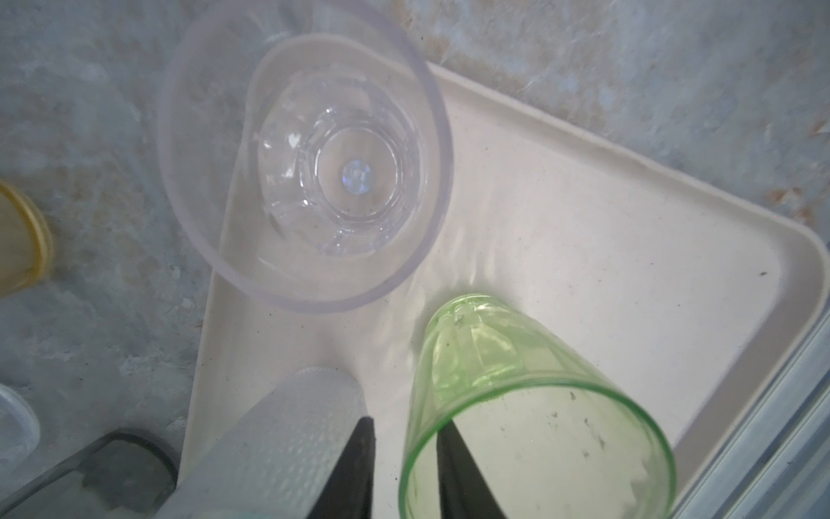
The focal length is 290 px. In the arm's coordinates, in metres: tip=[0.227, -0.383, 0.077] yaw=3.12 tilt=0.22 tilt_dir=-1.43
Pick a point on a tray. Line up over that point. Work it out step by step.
Tray: at (678, 283)
Spot straight below the gripper: (409, 428)
Error right in the picture ≈ 0.128 m
Error up in the picture ≈ 0.028 m
Picture right, in the arm's axes = (cos(yaw), sin(yaw)) = (cos(3.12), sin(3.12)) = (-1.000, 0.022)
Picture up, in the arm's axes = (-sin(yaw), cos(yaw)) = (-0.022, -1.000)
Move = error right × picture right + error up × picture up = 0.128 × (-1.000, 0.022) + 0.028 × (-0.022, -1.000) = (-0.129, -0.025) m
Goal = tip + move = (0.227, -0.383) + (-0.129, -0.025) = (0.098, -0.408) m
Distance to move = √((-0.129)² + (-0.025)²) = 0.131 m
Lined up before the move (within 0.02 m)? 0.131 ≥ 0.02, so no
